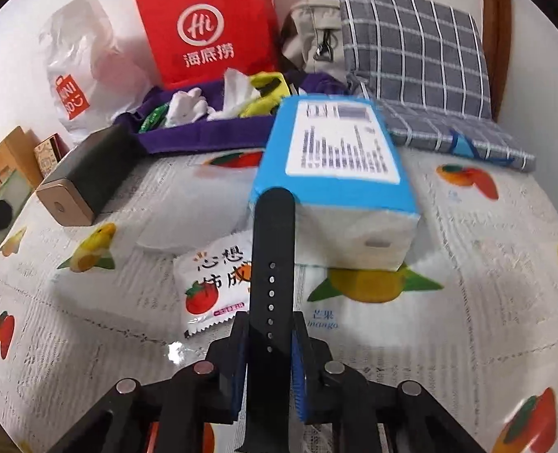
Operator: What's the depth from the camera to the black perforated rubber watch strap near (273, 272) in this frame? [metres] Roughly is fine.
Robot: 0.11 metres
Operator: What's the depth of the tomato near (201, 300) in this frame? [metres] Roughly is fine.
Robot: 0.14 metres
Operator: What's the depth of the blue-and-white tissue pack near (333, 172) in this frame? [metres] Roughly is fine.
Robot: 0.13 metres
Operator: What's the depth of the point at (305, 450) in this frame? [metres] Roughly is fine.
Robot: 0.09 metres
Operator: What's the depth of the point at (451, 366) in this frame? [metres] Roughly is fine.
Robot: 0.10 metres
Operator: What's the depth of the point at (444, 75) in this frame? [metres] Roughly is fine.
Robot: 0.29 metres
